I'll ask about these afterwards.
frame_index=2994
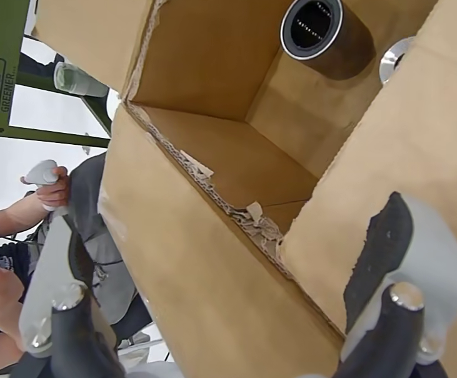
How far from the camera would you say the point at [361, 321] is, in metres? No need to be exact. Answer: 0.07 m
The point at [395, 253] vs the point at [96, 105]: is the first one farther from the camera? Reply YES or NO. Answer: NO
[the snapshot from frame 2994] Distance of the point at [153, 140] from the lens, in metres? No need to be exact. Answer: 0.22 m
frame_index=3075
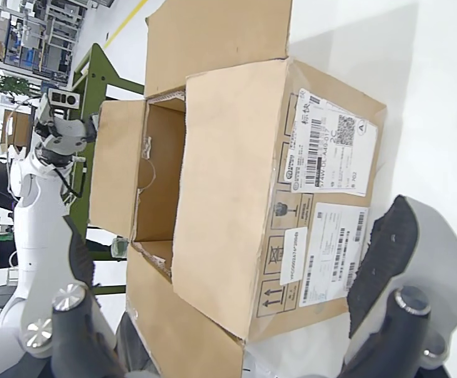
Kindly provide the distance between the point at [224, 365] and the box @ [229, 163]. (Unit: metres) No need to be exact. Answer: 0.18 m
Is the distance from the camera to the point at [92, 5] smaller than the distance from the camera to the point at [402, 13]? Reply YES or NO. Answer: NO
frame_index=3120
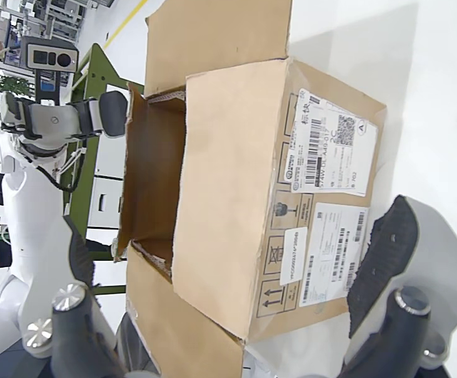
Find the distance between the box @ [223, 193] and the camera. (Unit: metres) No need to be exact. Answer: 0.27 m
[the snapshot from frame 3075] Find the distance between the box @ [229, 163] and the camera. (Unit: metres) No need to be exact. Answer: 0.27 m
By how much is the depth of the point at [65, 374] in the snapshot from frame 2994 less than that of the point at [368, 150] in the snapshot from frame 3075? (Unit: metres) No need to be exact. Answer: 0.24 m
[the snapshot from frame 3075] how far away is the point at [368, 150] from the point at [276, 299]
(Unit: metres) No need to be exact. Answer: 0.18 m
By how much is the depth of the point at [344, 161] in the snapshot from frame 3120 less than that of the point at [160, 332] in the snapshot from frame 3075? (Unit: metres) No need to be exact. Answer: 0.08 m
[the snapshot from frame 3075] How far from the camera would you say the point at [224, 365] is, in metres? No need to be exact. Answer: 0.26 m
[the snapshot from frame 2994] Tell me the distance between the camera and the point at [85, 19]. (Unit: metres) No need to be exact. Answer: 0.25 m
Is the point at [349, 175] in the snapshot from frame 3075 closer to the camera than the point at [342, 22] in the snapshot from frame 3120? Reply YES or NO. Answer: YES
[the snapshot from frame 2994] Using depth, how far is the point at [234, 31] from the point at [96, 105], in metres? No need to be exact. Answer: 0.76 m
